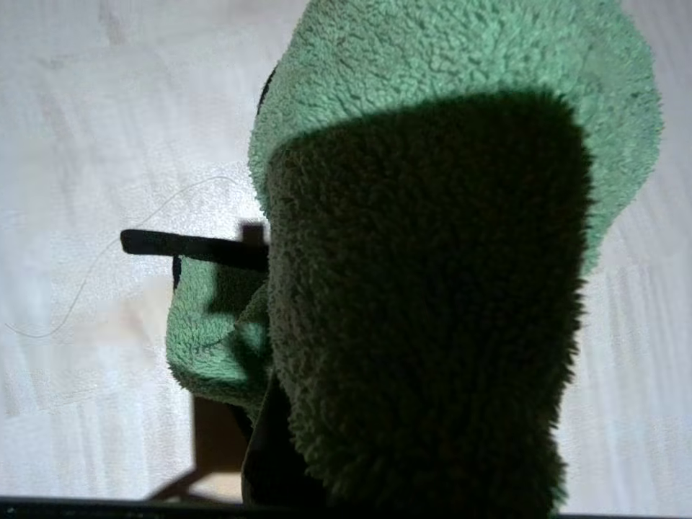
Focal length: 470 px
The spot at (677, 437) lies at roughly 20 centimetres from the camera.
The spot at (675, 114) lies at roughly 21 centimetres from the camera.
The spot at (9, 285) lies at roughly 17 centimetres from the camera.
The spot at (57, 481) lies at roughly 17 centimetres from the camera.
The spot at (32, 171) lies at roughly 18 centimetres from the camera.
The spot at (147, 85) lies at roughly 18 centimetres from the camera.
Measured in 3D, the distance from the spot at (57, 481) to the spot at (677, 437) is 26 centimetres.
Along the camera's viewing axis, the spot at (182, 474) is 18 centimetres out.
